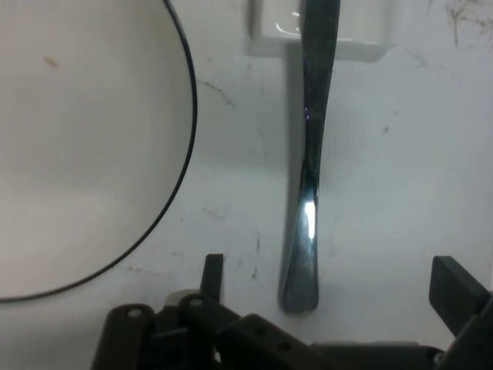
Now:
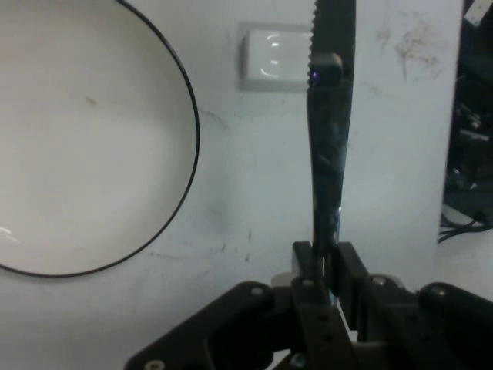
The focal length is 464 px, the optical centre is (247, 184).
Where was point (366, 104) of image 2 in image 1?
[408, 77]
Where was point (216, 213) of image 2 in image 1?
[214, 216]
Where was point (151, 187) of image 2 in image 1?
[130, 180]
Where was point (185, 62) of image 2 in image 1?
[177, 14]
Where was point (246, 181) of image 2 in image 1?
[254, 174]
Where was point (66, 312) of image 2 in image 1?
[15, 345]
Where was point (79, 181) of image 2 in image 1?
[33, 171]
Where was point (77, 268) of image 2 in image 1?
[27, 288]
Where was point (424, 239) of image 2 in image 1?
[475, 250]
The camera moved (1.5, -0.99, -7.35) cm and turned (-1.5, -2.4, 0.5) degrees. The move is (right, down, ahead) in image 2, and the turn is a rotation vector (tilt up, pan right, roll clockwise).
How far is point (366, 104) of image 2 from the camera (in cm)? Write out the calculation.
Match in image 1: (408, 77)
Lens distortion: small
Corrected for the turn = (408, 77) rotated by (1.5, 2.4, -0.5) degrees = (430, 61)
Disparity in x = 430 - 366 = 64 px
Pixels from centre = 430 - 247 = 183 px
Depth = (focal length * move right - pixels from centre * move ahead) / disparity = (464 * 1.5 - 183 * (-7.35)) / 64 = (696 - (-1345.05)) / 64 = 2041.05 / 64 = 31.9 cm
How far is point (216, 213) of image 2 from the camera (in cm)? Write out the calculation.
Match in image 1: (214, 216)
Lens distortion: small
Corrected for the turn = (214, 216) rotated by (1.5, 2.4, -0.5) degrees = (234, 204)
Disparity in x = 234 - 216 = 18 px
Pixels from centre = 234 - 247 = -13 px
Depth = (focal length * move right - pixels from centre * move ahead) / disparity = (464 * 1.5 - (-13) * (-7.35)) / 18 = (696 - 95.55) / 18 = 600.45 / 18 = 33.4 cm
